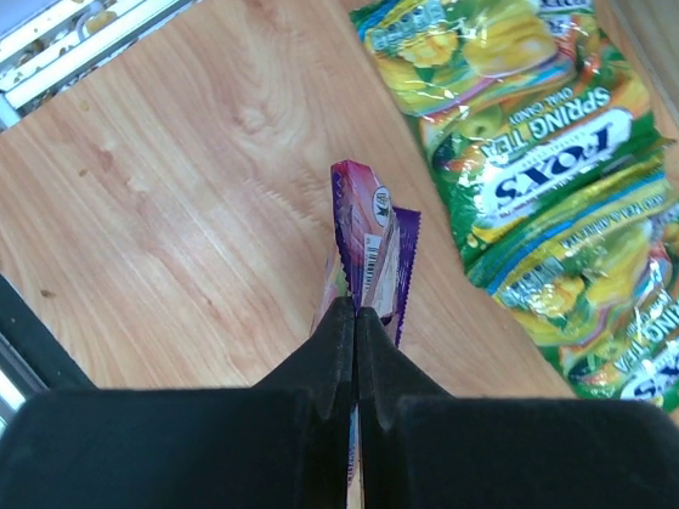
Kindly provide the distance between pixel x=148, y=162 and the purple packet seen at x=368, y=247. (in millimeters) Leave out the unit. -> 184
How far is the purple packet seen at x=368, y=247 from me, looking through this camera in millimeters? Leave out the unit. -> 135
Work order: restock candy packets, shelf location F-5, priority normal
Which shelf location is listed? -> F-5
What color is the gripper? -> Black
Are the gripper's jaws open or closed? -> The jaws are closed together at the tips.
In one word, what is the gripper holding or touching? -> Packet
